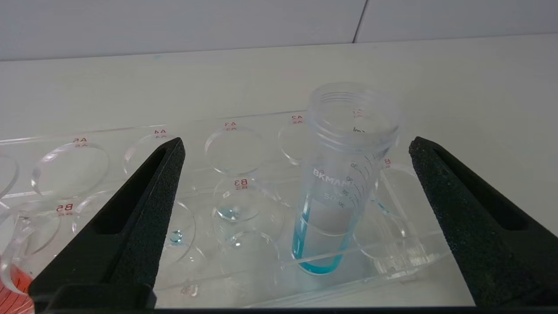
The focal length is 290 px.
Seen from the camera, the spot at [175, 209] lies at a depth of 20 cm.
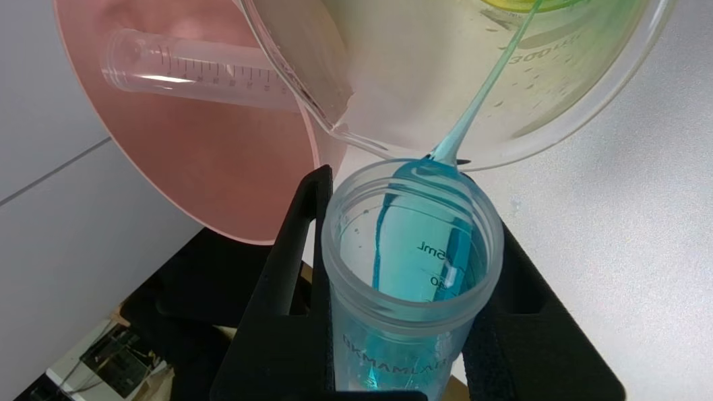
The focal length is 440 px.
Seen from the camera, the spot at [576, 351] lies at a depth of 7 cm.
